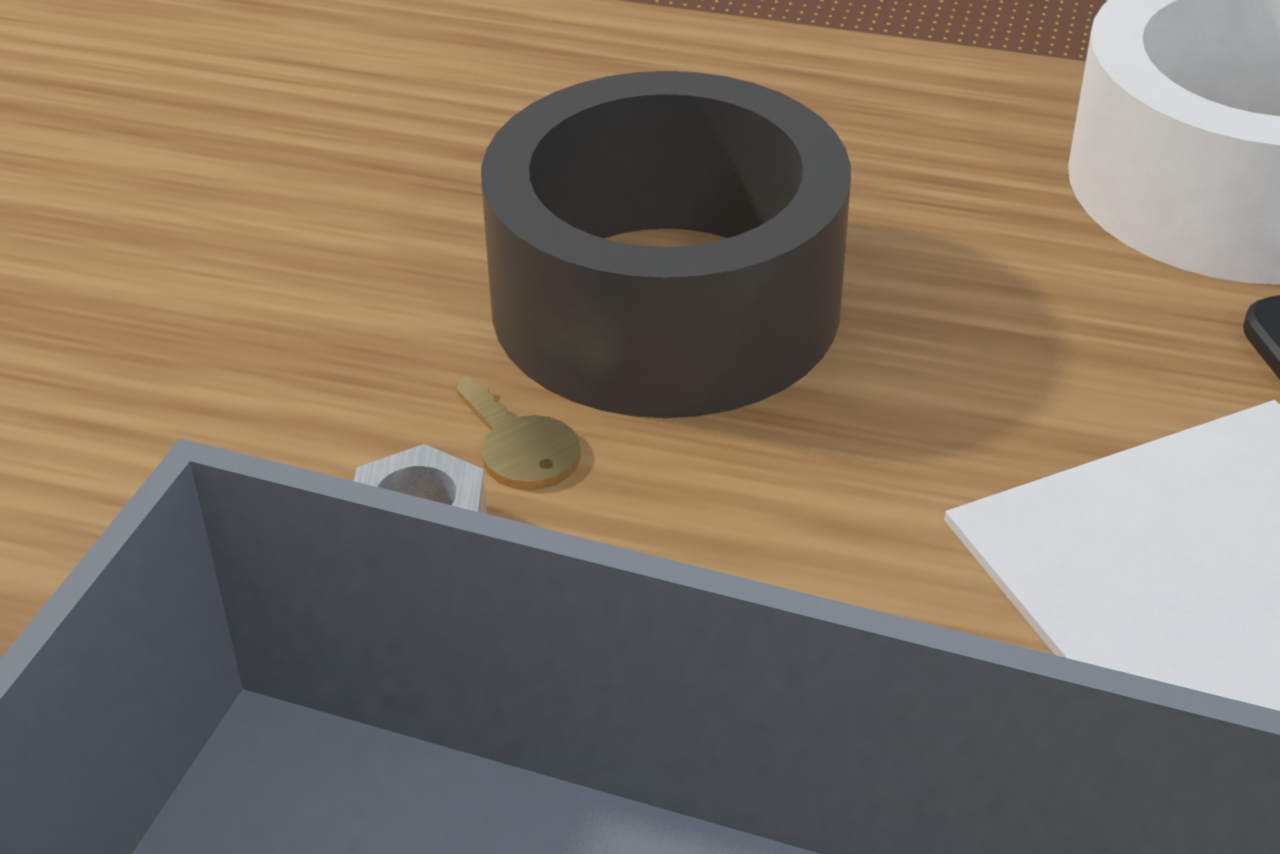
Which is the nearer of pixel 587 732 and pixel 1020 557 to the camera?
pixel 587 732

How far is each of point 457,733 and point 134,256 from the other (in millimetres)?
225

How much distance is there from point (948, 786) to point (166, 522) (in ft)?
0.548

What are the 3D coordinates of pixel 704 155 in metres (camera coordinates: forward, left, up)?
(0.551, -0.019, 0.081)

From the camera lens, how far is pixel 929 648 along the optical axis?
34.2cm

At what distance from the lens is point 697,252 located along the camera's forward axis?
18.91 inches

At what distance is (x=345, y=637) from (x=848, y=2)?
5.758 feet

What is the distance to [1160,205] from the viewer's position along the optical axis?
545 mm

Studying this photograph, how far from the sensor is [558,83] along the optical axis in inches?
25.06

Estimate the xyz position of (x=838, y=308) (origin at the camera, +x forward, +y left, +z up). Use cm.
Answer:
(52.6, -5.7, 3.4)

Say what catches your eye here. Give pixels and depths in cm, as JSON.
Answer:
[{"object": "tile", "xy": [1151, 557], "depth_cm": 45.8}, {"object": "key", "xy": [521, 443], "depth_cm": 49.2}]

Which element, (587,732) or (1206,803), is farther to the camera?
(587,732)

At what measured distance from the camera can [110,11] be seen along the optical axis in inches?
26.68

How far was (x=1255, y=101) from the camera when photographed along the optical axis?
60.8 centimetres

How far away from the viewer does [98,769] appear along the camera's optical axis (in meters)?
0.373

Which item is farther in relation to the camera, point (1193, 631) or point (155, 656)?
point (1193, 631)

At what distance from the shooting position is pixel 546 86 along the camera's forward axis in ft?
2.084

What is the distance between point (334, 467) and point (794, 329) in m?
0.129
